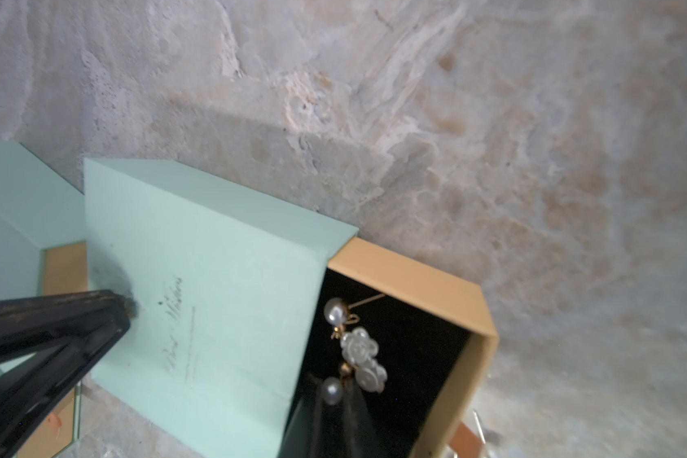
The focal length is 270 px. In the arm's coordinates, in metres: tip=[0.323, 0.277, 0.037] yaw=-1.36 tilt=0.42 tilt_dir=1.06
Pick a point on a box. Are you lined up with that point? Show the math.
Box: at (22, 209)
Spot straight below the gripper: (337, 395)
Error right in the picture ≈ -0.147 m
Error up in the picture ≈ 0.056 m
Picture right, in the arm's axes = (cos(yaw), sin(yaw)) = (cos(-1.36), sin(-1.36)) = (0.209, -0.978)
Picture up, in the arm's axes = (-sin(yaw), cos(yaw)) = (0.978, 0.209)
Move = error right · picture right + error up · picture up = -0.147 · (0.209, -0.978) + 0.056 · (0.978, 0.209) = (0.024, 0.155) m
New position = tip + move = (0.323, 0.277) + (0.024, 0.155) = (0.347, 0.432) m
Length of the move = √(0.024² + 0.155²) = 0.157 m
Lined up (within 0.02 m)? 0.157 ≥ 0.02, so no
